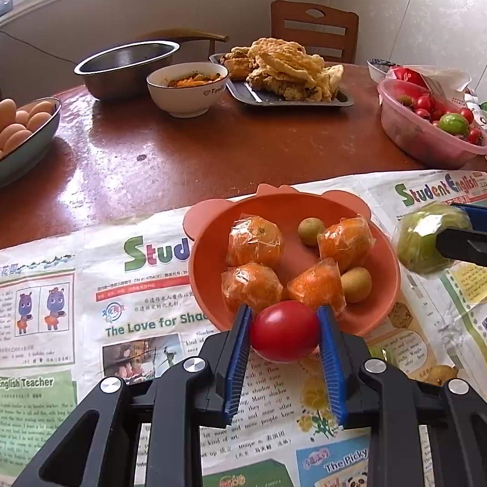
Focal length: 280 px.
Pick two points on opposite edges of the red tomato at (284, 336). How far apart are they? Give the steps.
True span: about 2.6 cm
Opposite edges: (284, 300), (284, 362)
Span in pixels = 362 - 300 = 62 px
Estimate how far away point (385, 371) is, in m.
0.07
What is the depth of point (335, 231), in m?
0.20
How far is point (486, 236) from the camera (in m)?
0.12
